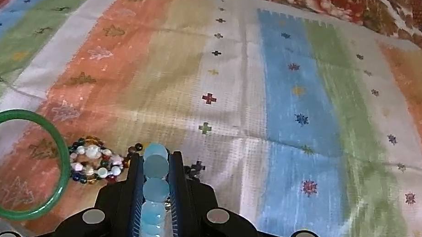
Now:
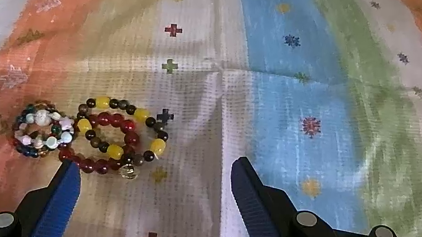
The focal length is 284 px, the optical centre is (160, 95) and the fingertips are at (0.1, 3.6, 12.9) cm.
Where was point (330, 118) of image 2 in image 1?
[325, 183]
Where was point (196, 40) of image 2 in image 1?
[226, 109]
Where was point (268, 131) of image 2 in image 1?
[277, 189]
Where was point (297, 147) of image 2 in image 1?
[297, 203]
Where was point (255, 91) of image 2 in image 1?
[270, 157]
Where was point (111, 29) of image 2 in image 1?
[157, 89]
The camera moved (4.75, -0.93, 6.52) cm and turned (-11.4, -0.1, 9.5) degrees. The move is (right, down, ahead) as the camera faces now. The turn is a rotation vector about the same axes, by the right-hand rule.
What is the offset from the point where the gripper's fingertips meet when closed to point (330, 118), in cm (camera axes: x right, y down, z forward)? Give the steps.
In image 1: (325, 183)
Lens distortion: too large to triangulate
Estimated depth ≈ 24.4 cm
Right of the camera ≈ 16.9 cm
Down from the camera ≈ 2.3 cm
From the fingertips = (right, down, depth) − fingertips = (16.9, 2.3, 24.4) − (0.1, 3.6, 12.9) = (16.8, -1.3, 11.5) cm
Would the fingertips close on that exact spot? no
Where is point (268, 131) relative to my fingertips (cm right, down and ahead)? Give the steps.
In image 1: (277, 189)
Lens distortion: too large to triangulate
Estimated depth ≈ 24.3 cm
Right of the camera ≈ 9.9 cm
Down from the camera ≈ 3.2 cm
From the fingertips = (right, down, depth) − fingertips = (9.9, 3.2, 24.3) − (0.1, 3.6, 12.9) = (9.8, -0.4, 11.4) cm
Would the fingertips close on that exact spot? no
